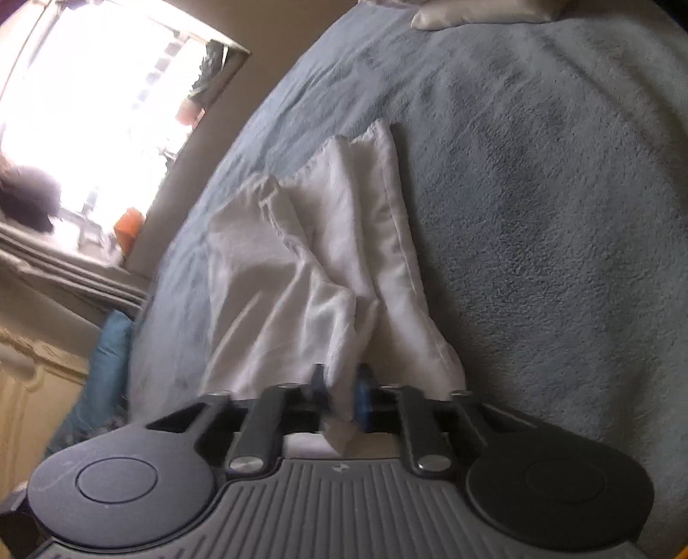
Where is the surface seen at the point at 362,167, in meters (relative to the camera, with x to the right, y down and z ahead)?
(0.016, -0.099, 0.238)

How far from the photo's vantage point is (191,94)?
1335 millimetres

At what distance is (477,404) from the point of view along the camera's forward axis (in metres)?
0.076

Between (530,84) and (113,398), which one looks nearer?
(530,84)

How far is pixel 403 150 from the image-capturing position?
243mm

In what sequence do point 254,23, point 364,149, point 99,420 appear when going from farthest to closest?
point 254,23, point 99,420, point 364,149

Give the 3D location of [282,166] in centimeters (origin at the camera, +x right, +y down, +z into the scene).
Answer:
(-8.8, -18.5, 43.7)

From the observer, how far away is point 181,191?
1.496 metres

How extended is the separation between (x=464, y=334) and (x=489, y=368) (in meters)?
0.023

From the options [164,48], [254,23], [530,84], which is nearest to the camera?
[530,84]

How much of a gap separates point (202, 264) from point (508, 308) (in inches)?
21.21

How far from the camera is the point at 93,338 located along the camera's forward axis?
1367mm

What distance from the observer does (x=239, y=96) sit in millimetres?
1303

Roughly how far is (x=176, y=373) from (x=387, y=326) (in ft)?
1.457

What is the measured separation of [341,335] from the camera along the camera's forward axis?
0.487 ft

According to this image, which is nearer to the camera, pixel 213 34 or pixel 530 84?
pixel 530 84

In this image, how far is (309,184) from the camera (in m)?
0.255

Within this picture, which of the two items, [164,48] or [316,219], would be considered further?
[164,48]

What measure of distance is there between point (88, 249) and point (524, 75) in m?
2.540

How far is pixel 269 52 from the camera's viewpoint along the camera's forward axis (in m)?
1.194

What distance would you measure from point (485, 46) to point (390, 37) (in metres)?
0.228

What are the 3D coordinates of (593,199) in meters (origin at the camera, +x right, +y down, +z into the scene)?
(0.124, -0.047, 0.118)

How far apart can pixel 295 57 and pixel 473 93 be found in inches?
57.65
